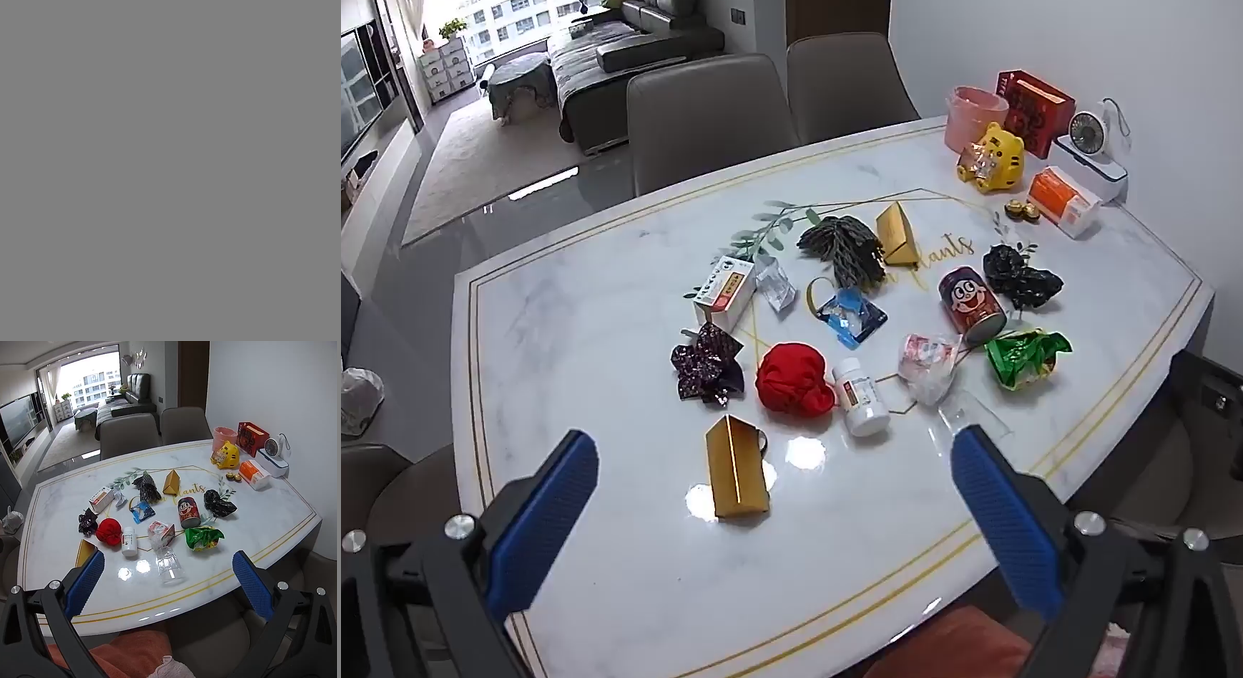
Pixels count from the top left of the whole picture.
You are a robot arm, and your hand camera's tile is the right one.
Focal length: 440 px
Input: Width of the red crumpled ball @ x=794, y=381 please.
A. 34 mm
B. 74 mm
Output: B
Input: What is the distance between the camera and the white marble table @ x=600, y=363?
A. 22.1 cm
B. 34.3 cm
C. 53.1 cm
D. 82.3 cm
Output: C
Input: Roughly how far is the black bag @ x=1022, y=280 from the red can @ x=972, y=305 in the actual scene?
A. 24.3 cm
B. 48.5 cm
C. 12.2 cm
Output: C
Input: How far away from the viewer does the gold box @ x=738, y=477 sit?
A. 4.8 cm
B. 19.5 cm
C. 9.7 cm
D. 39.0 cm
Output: D
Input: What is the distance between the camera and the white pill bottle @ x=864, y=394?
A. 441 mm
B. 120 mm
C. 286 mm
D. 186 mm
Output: A
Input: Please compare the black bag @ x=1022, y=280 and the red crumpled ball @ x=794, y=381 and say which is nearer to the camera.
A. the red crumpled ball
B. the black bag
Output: A
